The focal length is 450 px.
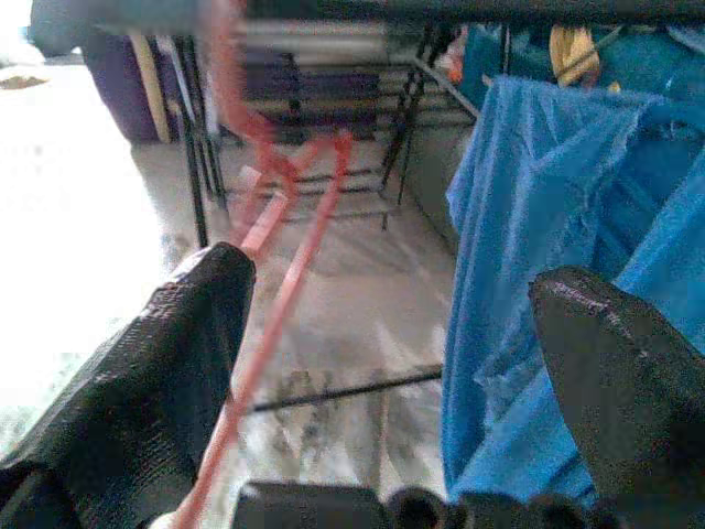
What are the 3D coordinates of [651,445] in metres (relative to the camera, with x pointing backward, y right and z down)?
(-0.066, 0.044, 0.027)

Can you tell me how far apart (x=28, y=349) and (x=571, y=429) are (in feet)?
3.670

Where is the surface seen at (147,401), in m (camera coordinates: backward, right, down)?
(-0.060, -0.028, 0.019)

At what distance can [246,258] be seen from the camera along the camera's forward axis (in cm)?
9.6

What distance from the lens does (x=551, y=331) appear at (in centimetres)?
9.5

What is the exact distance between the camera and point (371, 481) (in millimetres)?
784

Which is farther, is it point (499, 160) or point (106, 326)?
point (106, 326)

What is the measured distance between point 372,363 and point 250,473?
32.7 cm

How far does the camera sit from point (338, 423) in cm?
85.8

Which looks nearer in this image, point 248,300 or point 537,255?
point 248,300

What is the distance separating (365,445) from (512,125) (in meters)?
0.653

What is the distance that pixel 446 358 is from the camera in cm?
54.6

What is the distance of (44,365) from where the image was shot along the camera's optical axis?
2.970 feet

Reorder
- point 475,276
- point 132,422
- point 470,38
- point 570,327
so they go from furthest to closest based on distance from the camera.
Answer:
point 470,38 > point 475,276 > point 570,327 > point 132,422

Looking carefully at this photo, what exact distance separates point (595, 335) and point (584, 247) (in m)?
0.293

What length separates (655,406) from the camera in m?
0.064

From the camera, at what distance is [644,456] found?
68 millimetres

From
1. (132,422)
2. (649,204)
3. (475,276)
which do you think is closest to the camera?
(132,422)

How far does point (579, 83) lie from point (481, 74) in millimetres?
278

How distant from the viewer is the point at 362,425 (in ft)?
2.821

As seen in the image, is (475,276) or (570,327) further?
(475,276)

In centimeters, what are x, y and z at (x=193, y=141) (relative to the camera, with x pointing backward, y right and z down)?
(-68.1, -24.3, -18.5)

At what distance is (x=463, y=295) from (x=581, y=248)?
0.502ft
